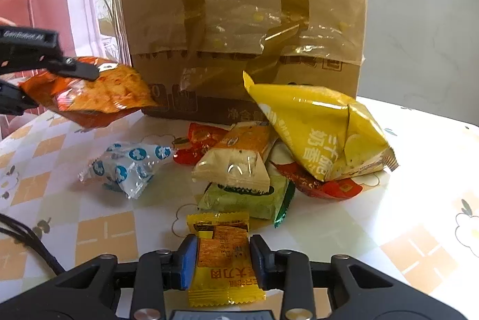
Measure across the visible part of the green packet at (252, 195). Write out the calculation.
True span ~ 6.5 cm
Endpoints: (209, 185), (289, 204)
Apparent span = sqrt((289 - 209)**2 + (204 - 185)**2) = 82 px
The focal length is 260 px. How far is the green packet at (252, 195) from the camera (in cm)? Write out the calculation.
Distance = focal length * true span / apparent span = 260 * 6.5 / 82 = 20.6 cm
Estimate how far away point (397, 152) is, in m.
0.26
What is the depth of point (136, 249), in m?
0.18
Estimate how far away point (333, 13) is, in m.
0.19
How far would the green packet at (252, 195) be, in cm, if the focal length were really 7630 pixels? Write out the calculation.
Distance = focal length * true span / apparent span = 7630 * 6.5 / 82 = 604.8 cm
